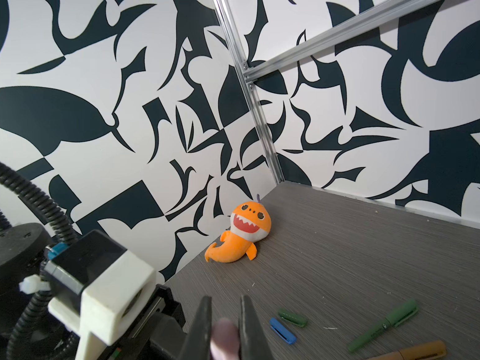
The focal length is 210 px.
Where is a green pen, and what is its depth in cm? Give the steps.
Pixel: (406, 311)
Opposite edges: (349, 351), (417, 303)
Apparent span = sqrt((417 - 349)^2 + (351 - 303)^2) = 83 px
Actual span ≈ 13.6 cm
Distance = focal length * actual span / apparent span = 210 * 13.6 / 83 = 34.4 cm
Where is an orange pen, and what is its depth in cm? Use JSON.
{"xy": [431, 350], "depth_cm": 29.5}
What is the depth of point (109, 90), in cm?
56.7
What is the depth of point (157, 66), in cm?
61.4
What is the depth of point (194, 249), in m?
0.784
